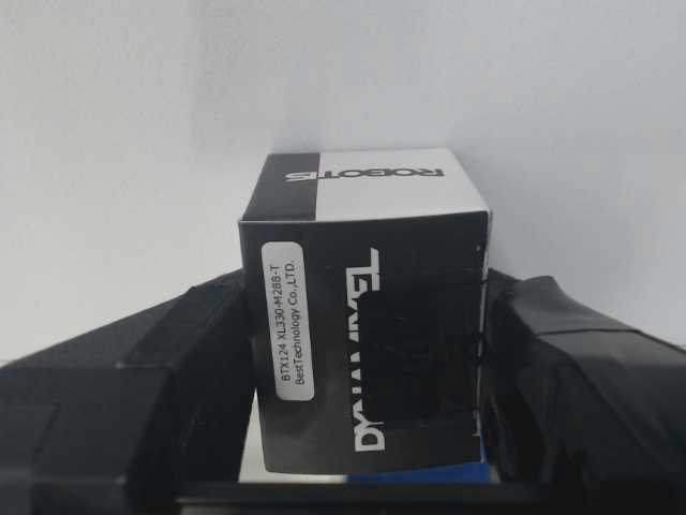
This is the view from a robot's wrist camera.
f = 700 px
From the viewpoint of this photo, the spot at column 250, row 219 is twelve centimetres away.
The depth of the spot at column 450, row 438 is fourteen centimetres.
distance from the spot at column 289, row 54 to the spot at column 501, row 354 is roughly ten centimetres
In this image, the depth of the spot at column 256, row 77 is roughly eighteen centimetres.
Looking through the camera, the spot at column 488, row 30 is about seventeen centimetres away.
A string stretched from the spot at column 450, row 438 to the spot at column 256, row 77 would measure ten centimetres.
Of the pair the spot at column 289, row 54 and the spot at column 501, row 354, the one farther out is the spot at column 289, row 54.
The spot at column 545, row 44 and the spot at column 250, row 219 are nine centimetres apart.
